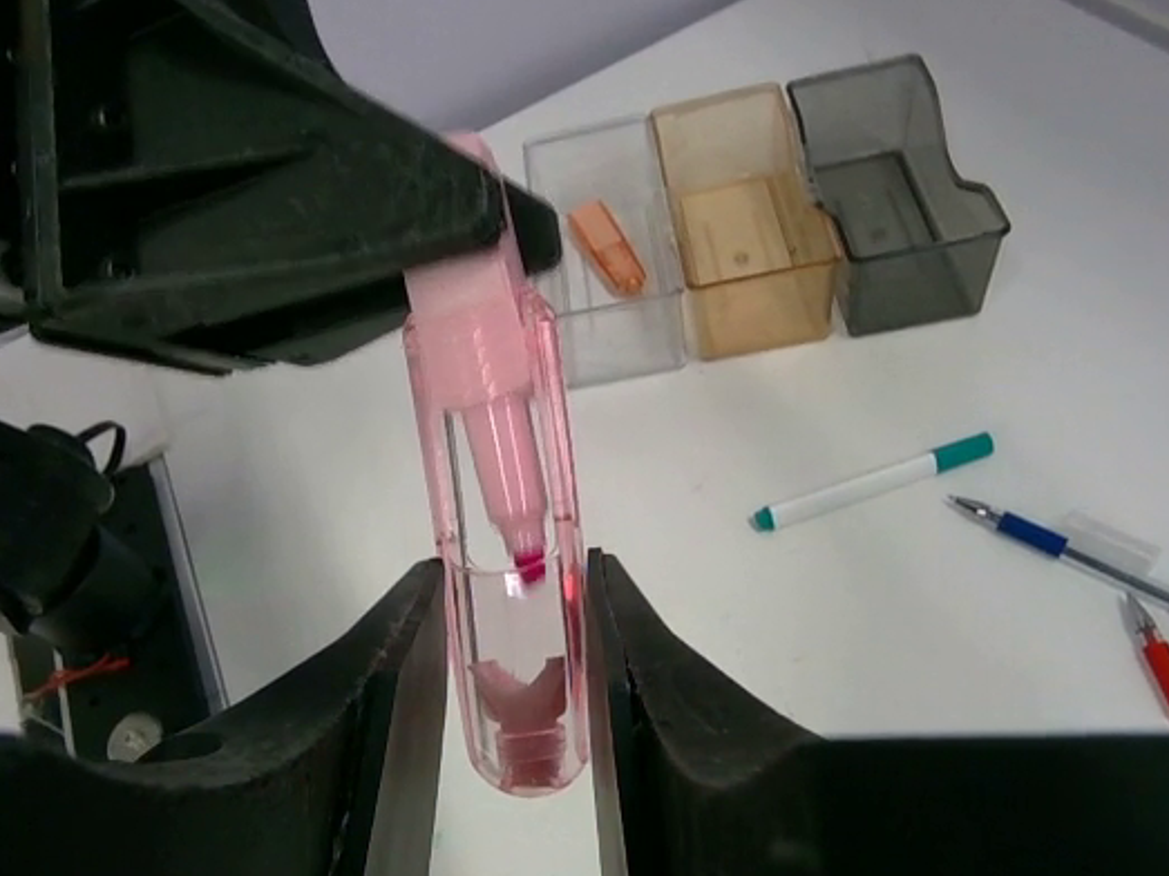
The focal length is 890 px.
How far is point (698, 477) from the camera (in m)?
0.466
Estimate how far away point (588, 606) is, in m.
0.126
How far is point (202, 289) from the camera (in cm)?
15.7
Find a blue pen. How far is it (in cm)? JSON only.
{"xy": [1009, 524], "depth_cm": 40.7}
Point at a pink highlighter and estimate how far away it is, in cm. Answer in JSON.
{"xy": [483, 349], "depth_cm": 15.0}
